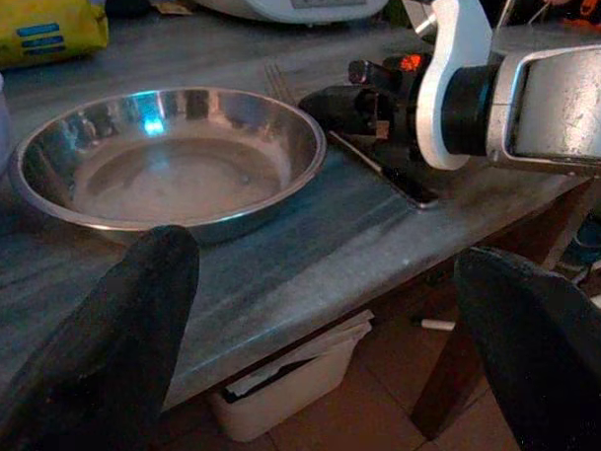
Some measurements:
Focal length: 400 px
Going by depth from the camera, is the spot at (x=525, y=112) the nearer one relative to the spot at (x=70, y=37)? -> Yes
Which is nearest the camera out of the spot at (x=139, y=392) and the spot at (x=208, y=246)? -> The spot at (x=139, y=392)
Which has the larger depth value, the spot at (x=414, y=438) or the spot at (x=140, y=295)? -> The spot at (x=414, y=438)
I'd like the distance from the camera to the spot at (x=212, y=349). -> ~15.5cm
